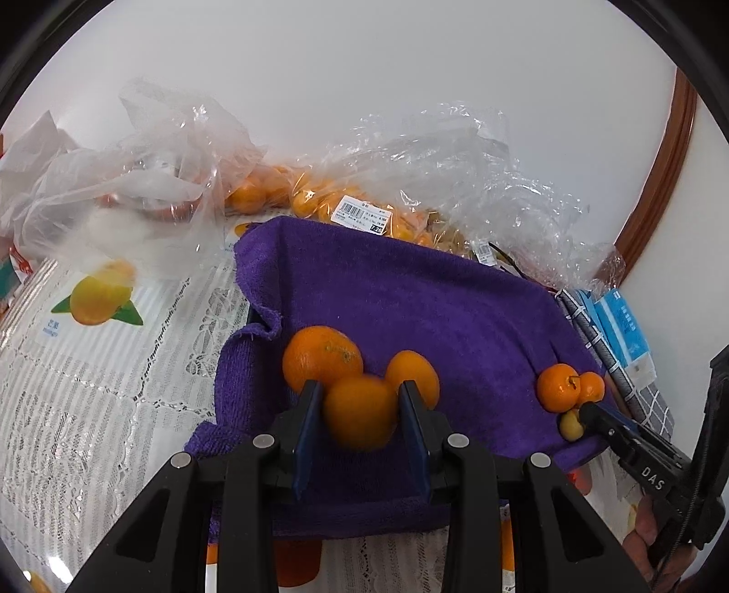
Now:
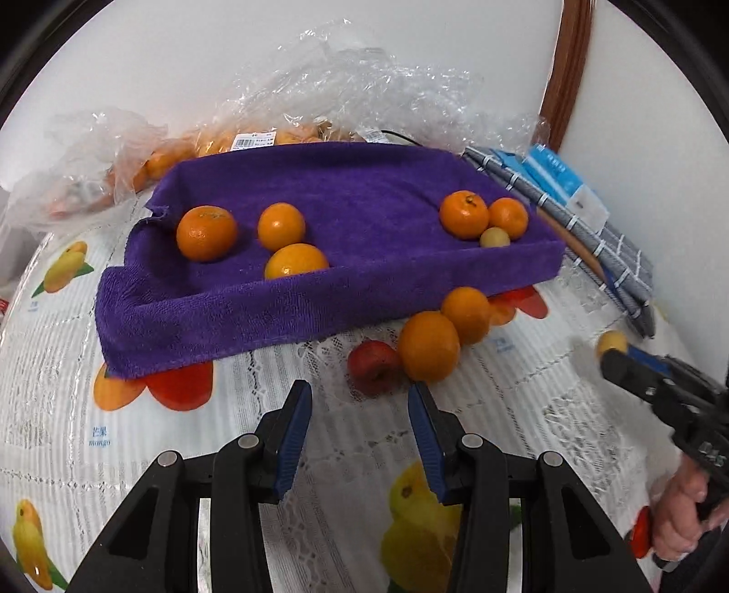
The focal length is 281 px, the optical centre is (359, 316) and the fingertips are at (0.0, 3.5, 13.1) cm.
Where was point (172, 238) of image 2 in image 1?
[277, 359]
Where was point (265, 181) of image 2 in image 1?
[375, 281]
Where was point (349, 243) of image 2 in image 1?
[462, 404]
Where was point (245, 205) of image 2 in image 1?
[355, 314]
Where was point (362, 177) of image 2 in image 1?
[469, 306]
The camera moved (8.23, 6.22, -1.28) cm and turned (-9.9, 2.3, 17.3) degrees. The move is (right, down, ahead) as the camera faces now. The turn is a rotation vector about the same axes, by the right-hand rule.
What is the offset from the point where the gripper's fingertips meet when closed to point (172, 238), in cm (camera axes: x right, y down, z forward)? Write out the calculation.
In image 1: (277, 359)
Lens distortion: too large to triangulate
Estimated depth ≈ 15.7 cm
Right of the camera ≈ -12.9 cm
Down from the camera ≈ -5.4 cm
Offset = (right, down, depth) - fingertips = (-12.9, -5.4, 15.7) - (0.0, 3.5, 13.1) = (-12.9, -8.9, 2.6) cm
Would the fingertips close on that exact spot? no
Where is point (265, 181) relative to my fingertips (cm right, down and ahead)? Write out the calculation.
In image 1: (375, 281)
Lens distortion: too large to triangulate
Estimated depth ≈ 24.4 cm
Right of the camera ≈ -9.3 cm
Down from the camera ≈ -13.4 cm
Offset = (right, down, depth) - fingertips = (-9.3, -13.4, 24.4) - (0.0, 3.5, 13.1) = (-9.3, -16.9, 11.3) cm
Would the fingertips close on that exact spot? no
